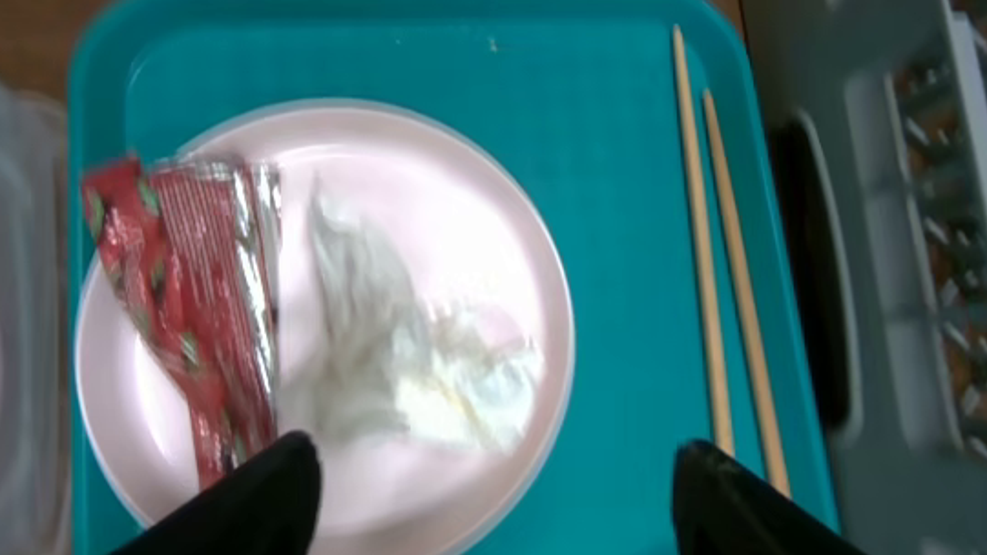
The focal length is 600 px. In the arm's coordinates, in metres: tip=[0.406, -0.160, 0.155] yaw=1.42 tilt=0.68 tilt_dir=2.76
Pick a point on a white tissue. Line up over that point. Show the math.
White tissue: at (400, 353)
Spot straight below the gripper: (428, 408)
Offset right in the picture: about -0.013 m
Offset up in the picture: about 0.022 m
Picture right, in the arm's axes = (cos(yaw), sin(yaw)) = (cos(1.42), sin(1.42)) = (0.150, 0.989)
Picture up, in the arm's axes = (-sin(yaw), cos(yaw)) = (-0.989, 0.150)
Move = offset right * picture right + offset up * picture up = -0.013 * (0.150, 0.989) + 0.022 * (-0.989, 0.150) = (-0.024, -0.010) m
Target = tip + move = (0.406, -0.160) + (-0.024, -0.010) = (0.382, -0.170) m
Distance to move = sqrt((-0.024)^2 + (-0.010)^2) = 0.026 m
Lined up before moving (within 0.02 m)? 0.026 >= 0.02, so no
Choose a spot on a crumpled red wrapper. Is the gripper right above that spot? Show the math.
Crumpled red wrapper: at (188, 318)
Spot straight below the gripper: (428, 408)
Offset right in the picture: about -0.086 m
Offset up in the picture: about 0.032 m
Picture right, in the arm's axes = (cos(yaw), sin(yaw)) = (cos(1.42), sin(1.42)) = (0.150, 0.989)
Picture up, in the arm's axes = (-sin(yaw), cos(yaw)) = (-0.989, 0.150)
Move = offset right * picture right + offset up * picture up = -0.086 * (0.150, 0.989) + 0.032 * (-0.989, 0.150) = (-0.045, -0.080) m
Target = tip + move = (0.406, -0.160) + (-0.045, -0.080) = (0.361, -0.240) m
Distance to move = sqrt((-0.045)^2 + (-0.080)^2) = 0.092 m
Lined up (within 0.02 m)? 0.092 >= 0.02, so no
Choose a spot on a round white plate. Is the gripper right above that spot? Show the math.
Round white plate: at (482, 179)
Spot straight below the gripper: (428, 408)
Offset right in the picture: about 0.018 m
Offset up in the picture: about 0.095 m
Picture right, in the arm's axes = (cos(yaw), sin(yaw)) = (cos(1.42), sin(1.42)) = (0.150, 0.989)
Picture up, in the arm's axes = (-sin(yaw), cos(yaw)) = (-0.989, 0.150)
Move = offset right * picture right + offset up * picture up = 0.018 * (0.150, 0.989) + 0.095 * (-0.989, 0.150) = (-0.091, 0.032) m
Target = tip + move = (0.406, -0.160) + (-0.091, 0.032) = (0.315, -0.128) m
Distance to move = sqrt((-0.091)^2 + 0.032^2) = 0.096 m
Lined up (within 0.02 m)? 0.096 >= 0.02, so no
